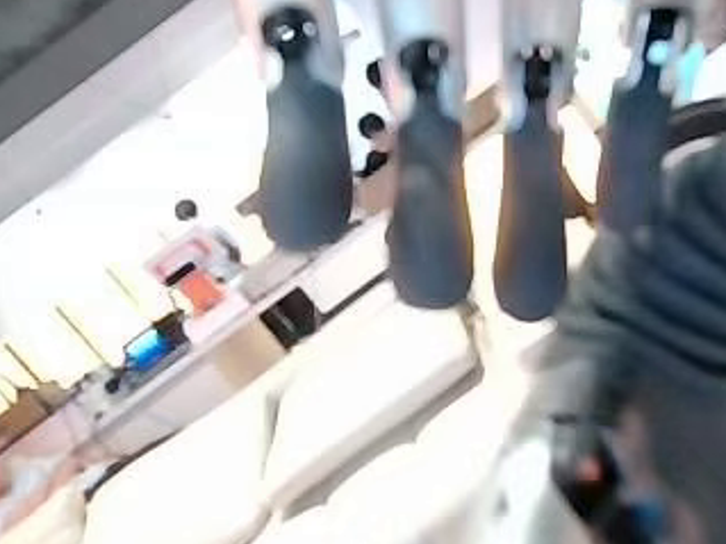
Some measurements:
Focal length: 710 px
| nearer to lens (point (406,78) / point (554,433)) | Point (554,433) |
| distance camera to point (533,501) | 9.1 cm |
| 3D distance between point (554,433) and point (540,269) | 4.0 cm |
